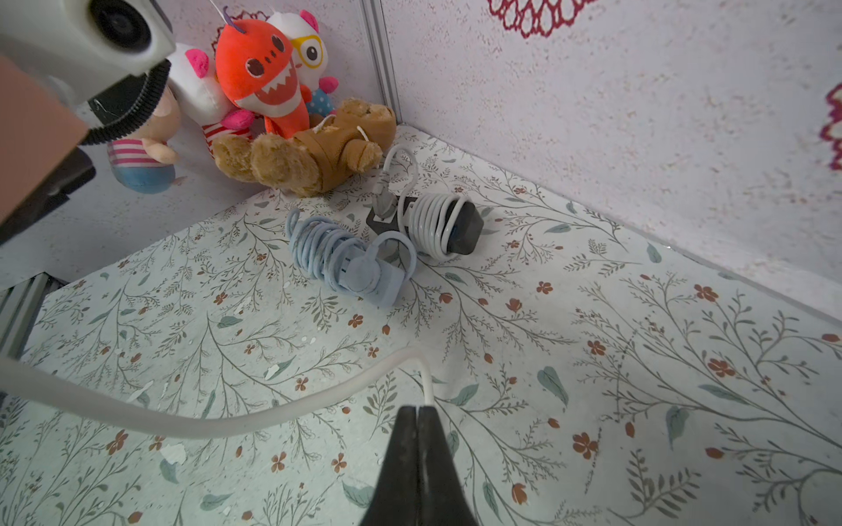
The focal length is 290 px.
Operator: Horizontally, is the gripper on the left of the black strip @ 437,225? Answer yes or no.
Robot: yes
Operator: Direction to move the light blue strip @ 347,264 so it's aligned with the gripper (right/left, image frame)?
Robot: right
